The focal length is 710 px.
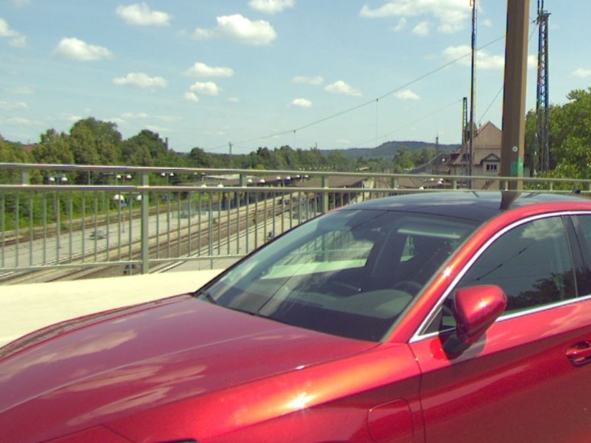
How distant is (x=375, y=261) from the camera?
4209 mm

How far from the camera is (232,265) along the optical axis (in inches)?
146

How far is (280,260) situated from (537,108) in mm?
37909

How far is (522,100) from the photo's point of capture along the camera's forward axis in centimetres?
1280

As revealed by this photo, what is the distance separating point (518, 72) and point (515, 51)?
394 millimetres

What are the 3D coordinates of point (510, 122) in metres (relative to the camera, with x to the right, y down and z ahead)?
(4.05, -1.79, 12.84)

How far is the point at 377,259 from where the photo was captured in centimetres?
417

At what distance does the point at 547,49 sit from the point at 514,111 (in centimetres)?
2808

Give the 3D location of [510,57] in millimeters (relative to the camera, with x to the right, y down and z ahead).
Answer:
(4061, -2972, 12800)

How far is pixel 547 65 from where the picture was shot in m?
38.1

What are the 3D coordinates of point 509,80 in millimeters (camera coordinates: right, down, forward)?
(4054, -2542, 12829)

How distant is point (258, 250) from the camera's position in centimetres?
369

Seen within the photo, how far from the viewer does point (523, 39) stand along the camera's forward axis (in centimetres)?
1271

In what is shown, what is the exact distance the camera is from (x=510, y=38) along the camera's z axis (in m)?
12.8

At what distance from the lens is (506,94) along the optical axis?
42.2 feet
